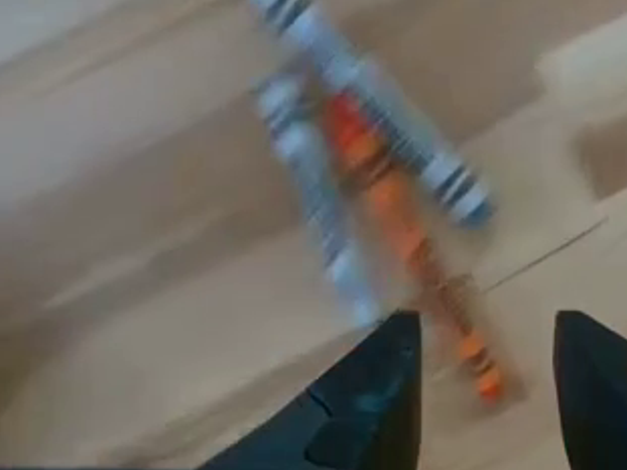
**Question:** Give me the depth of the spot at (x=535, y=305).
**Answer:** Approximately 17.9 centimeters.

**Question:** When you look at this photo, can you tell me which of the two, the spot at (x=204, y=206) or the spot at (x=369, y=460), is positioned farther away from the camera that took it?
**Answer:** It's the spot at (x=204, y=206).

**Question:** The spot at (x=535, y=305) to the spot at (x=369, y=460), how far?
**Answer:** Around 13.2 centimeters, point to point.

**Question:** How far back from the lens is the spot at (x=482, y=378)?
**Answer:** 18.2 centimeters, roughly.

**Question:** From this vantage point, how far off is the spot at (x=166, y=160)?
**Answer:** 17.6 centimeters from the camera.

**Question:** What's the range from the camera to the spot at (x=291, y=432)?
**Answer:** Looks like 6.6 centimeters.

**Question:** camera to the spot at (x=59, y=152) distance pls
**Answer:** Roughly 17.7 centimeters.

